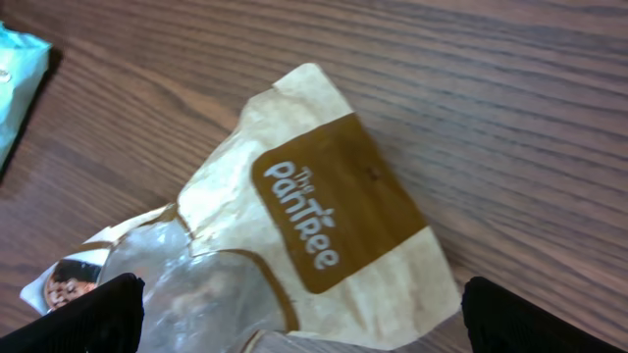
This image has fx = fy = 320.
(1) Which way is the bag at (305, 186) from the fingertips, left or right, and how far in inches? Answer in JSON. Use signs: + is left.
Solution: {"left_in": 0.1}
(2) How much more must the gripper move forward for its fingers to be level with the bag at (305, 186) in inches? Answer in JSON.
Solution: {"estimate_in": 2.4}
